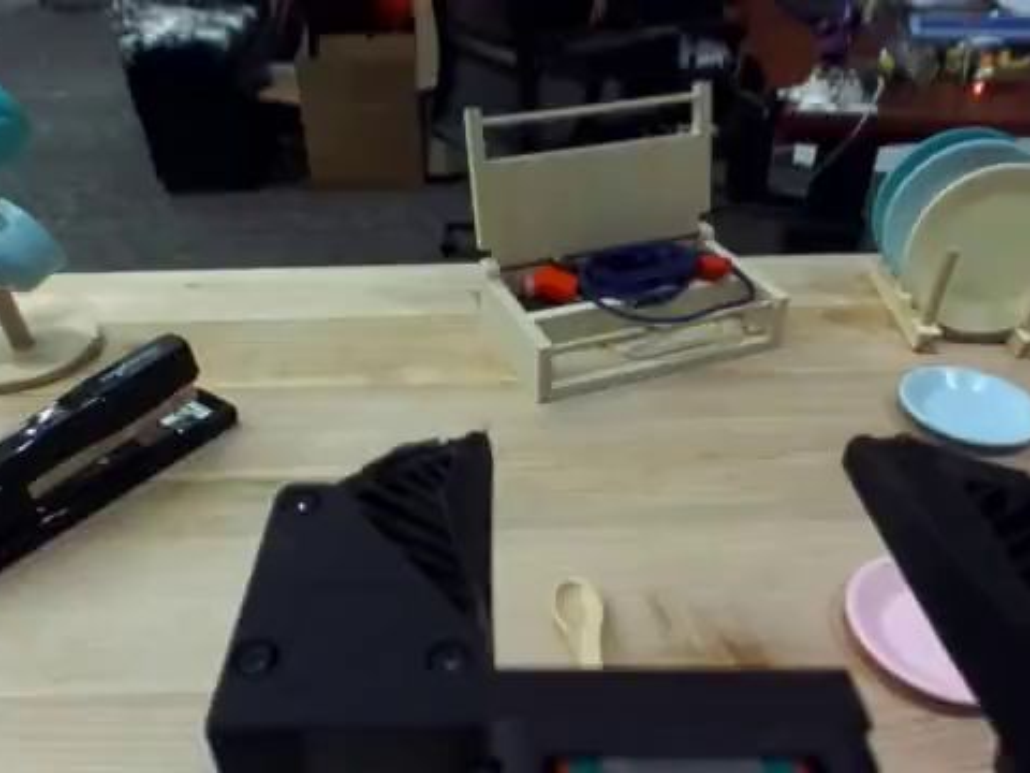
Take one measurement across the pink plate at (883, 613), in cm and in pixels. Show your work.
Actual span ≈ 6.2 cm
Edge pixels: (859, 572), (932, 696)
Apparent span = √((932 − 859)² + (696 − 572)²) = 144 px
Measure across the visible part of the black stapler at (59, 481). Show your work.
Actual span ≈ 6.0 cm
Edge pixels: (23, 423), (82, 518)
Apparent span = √((82 − 23)² + (518 − 423)²) = 112 px
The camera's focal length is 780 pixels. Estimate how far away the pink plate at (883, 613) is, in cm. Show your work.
Distance = focal length × actual span / apparent span = 780 × 6.2 / 144 = 33.6 cm
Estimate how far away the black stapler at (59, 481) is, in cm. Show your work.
Distance = focal length × actual span / apparent span = 780 × 6.0 / 112 = 41.8 cm
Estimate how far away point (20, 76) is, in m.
4.558
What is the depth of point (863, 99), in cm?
137.6
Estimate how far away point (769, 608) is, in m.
0.370
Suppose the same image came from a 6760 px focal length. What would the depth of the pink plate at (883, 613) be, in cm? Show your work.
Distance = focal length × actual span / apparent span = 6760 × 6.2 / 144 = 291.1 cm
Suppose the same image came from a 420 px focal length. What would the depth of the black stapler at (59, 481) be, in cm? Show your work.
Distance = focal length × actual span / apparent span = 420 × 6.0 / 112 = 22.5 cm
